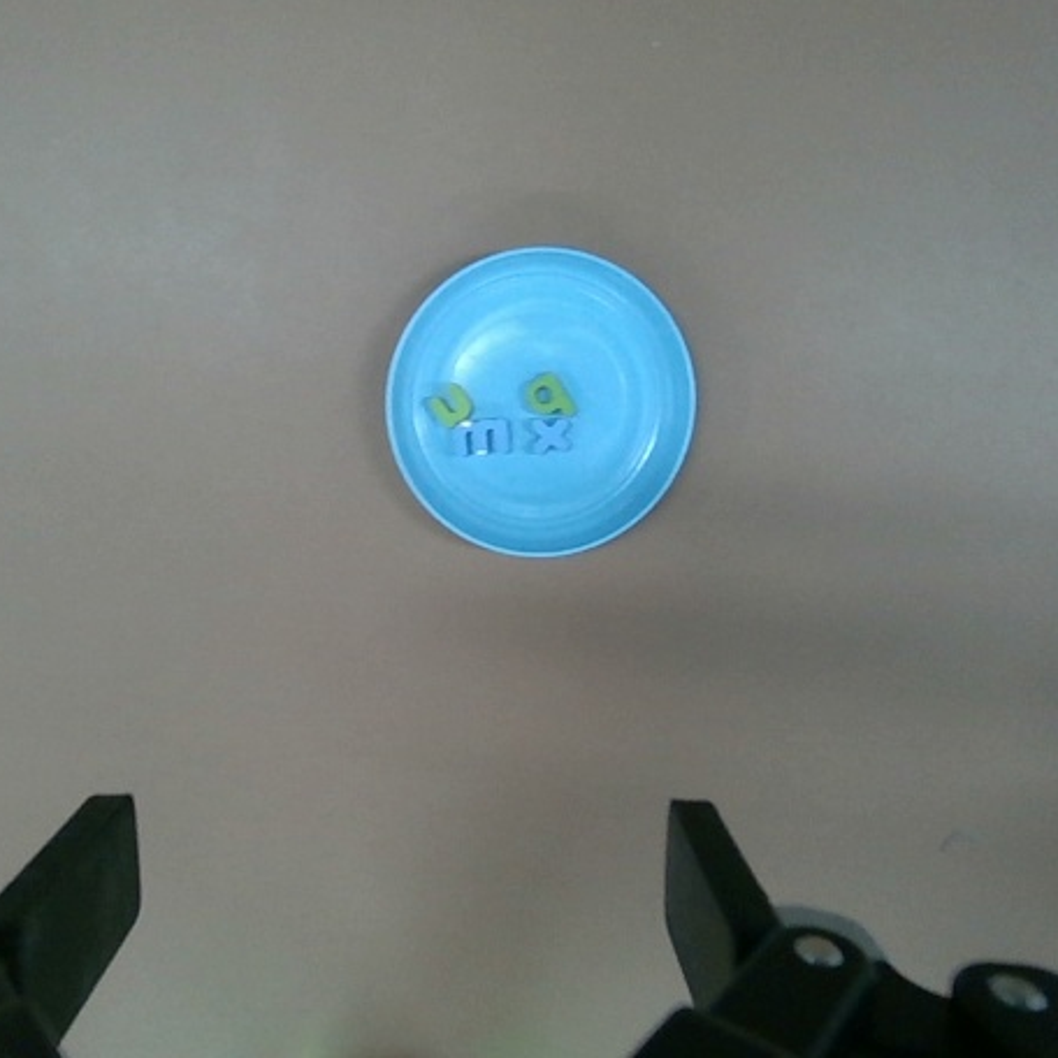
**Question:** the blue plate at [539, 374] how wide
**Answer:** 8 inches

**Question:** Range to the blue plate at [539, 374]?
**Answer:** 24 inches

